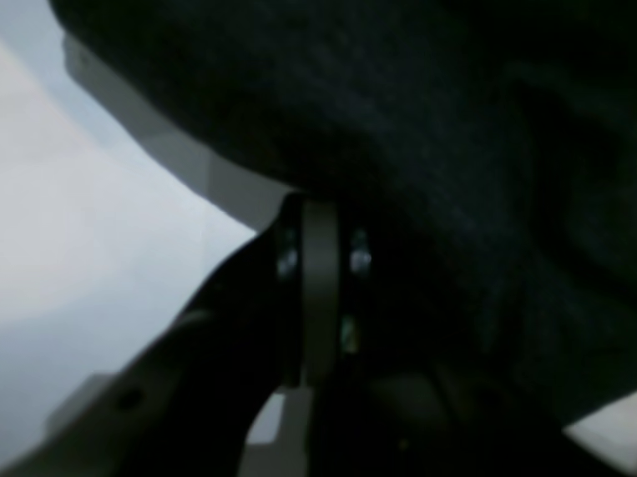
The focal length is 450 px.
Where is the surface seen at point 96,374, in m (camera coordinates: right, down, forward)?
(-0.056, 0.034, 0.113)

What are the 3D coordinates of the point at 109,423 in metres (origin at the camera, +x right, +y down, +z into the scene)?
(-0.027, 0.024, 0.058)

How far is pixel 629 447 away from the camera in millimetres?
157

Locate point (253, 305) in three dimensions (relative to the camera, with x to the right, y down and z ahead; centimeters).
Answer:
(-1.2, 1.2, 8.3)

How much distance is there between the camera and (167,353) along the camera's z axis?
70mm

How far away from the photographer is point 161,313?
11.6 cm

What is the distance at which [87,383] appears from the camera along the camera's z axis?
0.113m

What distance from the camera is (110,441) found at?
0.056 m

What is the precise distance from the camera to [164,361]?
68mm

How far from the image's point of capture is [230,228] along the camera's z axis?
120 millimetres

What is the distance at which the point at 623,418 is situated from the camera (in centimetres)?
15.6

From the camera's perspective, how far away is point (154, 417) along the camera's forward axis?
5.9cm
